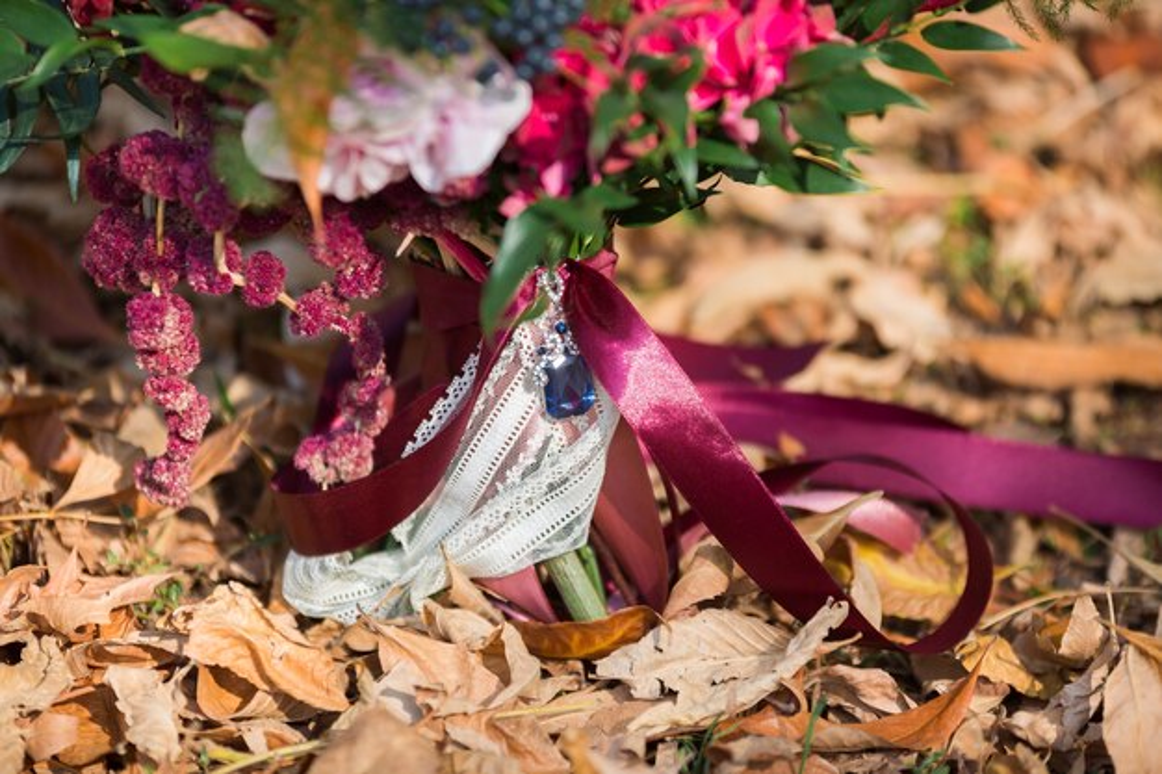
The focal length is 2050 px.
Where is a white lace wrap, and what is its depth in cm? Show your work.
Position in the image: (476, 496)
Opposite edges: (309, 615), (602, 392)
Apparent span = sqrt((602 - 309)^2 + (615 - 392)^2) = 368 px
Physical span: about 12.4 cm
Distance = focal length * physical span / apparent span = 2050 * 12.4 / 368 = 69.1 cm
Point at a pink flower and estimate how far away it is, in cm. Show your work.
Position in the image: (403, 125)
Opposite edges: (247, 154), (529, 99)
Apparent span = sqrt((529 - 247)^2 + (154 - 99)^2) = 287 px
Physical span: about 8.1 cm
Distance = focal length * physical span / apparent span = 2050 * 8.1 / 287 = 57.9 cm
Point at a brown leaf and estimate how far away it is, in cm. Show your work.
Position in the image: (713, 663)
Opposite edges: (598, 676), (845, 617)
Apparent span = sqrt((845 - 598)^2 + (676 - 617)^2) = 254 px
Physical span: about 8.4 cm
Distance = focal length * physical span / apparent span = 2050 * 8.4 / 254 = 67.8 cm
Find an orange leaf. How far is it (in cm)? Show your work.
Position in the image: (880, 730)
Opposite edges: (739, 730), (964, 715)
Apparent span = sqrt((964 - 739)^2 + (730 - 715)^2) = 225 px
Physical span: about 7.3 cm
Distance = focal length * physical span / apparent span = 2050 * 7.3 / 225 = 66.5 cm
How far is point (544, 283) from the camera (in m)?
0.668
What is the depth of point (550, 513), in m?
0.689
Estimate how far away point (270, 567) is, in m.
0.772
